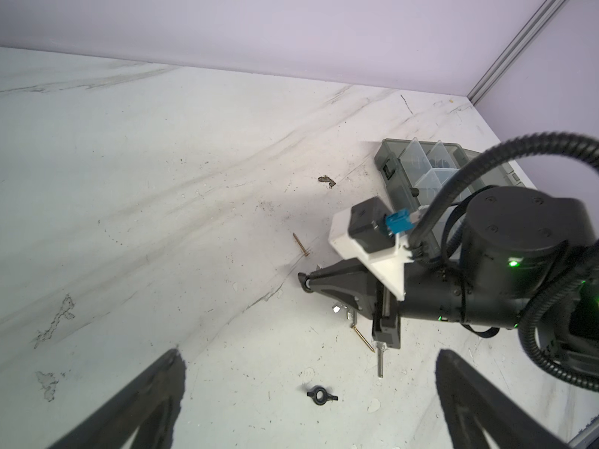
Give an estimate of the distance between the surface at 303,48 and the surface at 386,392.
61.1 cm
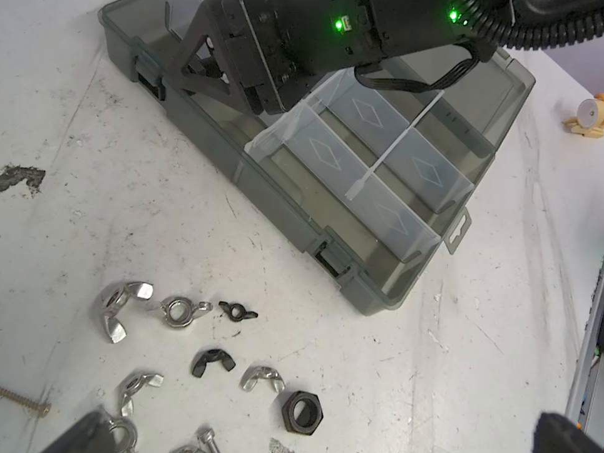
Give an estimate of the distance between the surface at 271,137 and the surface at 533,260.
29.0 cm
